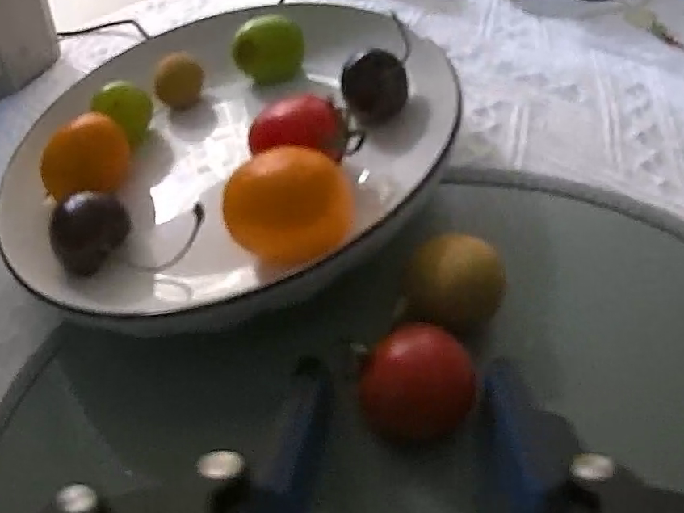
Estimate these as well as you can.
**Would you need to add to the white plate seen at [188, 153]'s x-coordinate to reach the centre's x?**
yes

**To drag the white plate seen at [188, 153] toward the middle of the image, which side of it do you hold, right or left?**
right

